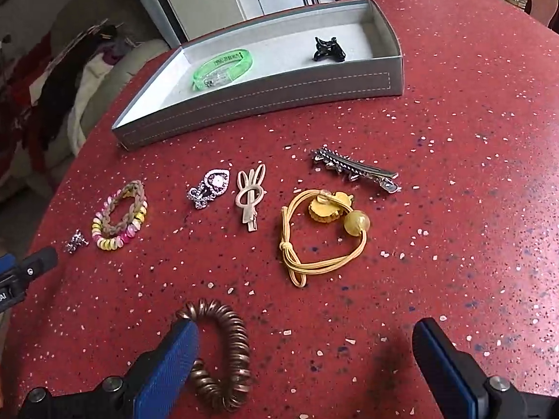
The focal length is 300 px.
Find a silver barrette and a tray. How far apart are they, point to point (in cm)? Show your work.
Silver barrette: at (213, 185), depth ~ 19.4 cm
Tray: at (283, 78), depth ~ 20.8 cm
Difference in the image plane ~ 10.0 cm
Depth difference = 20.8 - 19.4 = 1.4 cm
Straight-line distance = sqrt(difference in the image plane**2 + depth difference**2) = sqrt(10.0**2 + 1.4**2) = 10.1 cm
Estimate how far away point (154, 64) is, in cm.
48.0
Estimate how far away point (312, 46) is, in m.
0.295
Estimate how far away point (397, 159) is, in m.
0.180
